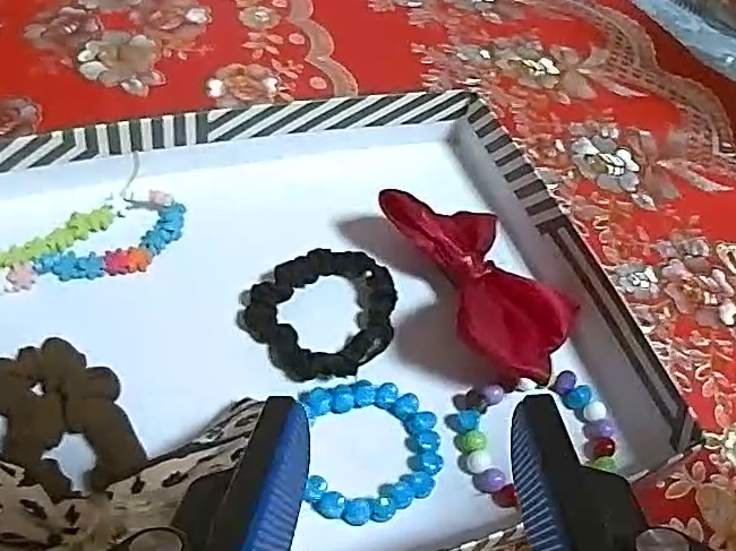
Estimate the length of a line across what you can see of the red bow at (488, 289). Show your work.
Real size ≈ 9.9 cm
Endpoints: (394, 190), (549, 354)
Size in pixels = √((549 − 394)² + (354 − 190)²) = 226 px
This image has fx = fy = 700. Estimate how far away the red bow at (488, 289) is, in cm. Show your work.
Depth = focal length × real size ÷ size in pixels = 700 × 9.9 ÷ 226 = 30.7 cm
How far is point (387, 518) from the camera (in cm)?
24.1
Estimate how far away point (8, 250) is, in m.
0.282
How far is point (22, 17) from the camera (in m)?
0.419
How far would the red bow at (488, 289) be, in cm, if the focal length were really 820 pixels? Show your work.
Depth = focal length × real size ÷ size in pixels = 820 × 9.9 ÷ 226 = 35.9 cm
